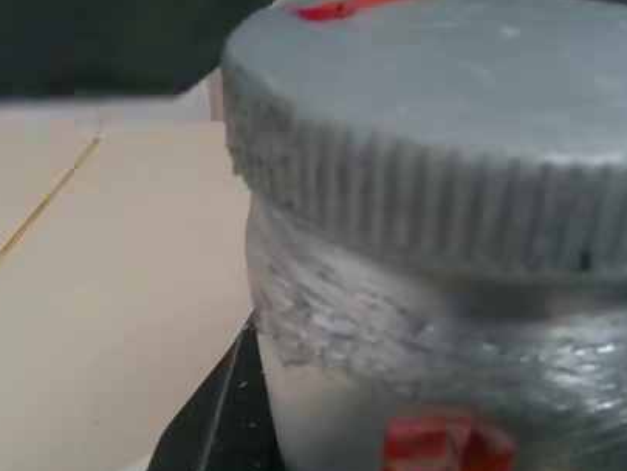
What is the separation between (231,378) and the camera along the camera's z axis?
0.238 ft

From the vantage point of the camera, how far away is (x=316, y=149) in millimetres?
52

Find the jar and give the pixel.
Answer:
(488, 409)

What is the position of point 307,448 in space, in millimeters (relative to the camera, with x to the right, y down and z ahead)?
(-1, 20, 57)

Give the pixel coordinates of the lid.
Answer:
(519, 129)

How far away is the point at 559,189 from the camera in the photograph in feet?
0.151

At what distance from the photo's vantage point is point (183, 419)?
0.221ft

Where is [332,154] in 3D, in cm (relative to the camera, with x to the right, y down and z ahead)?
(0.2, -0.7, 5.1)

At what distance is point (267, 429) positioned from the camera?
0.064m

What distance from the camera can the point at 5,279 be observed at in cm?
38.3

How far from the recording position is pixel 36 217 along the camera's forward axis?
1.473 ft

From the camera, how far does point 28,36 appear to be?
2.59 inches
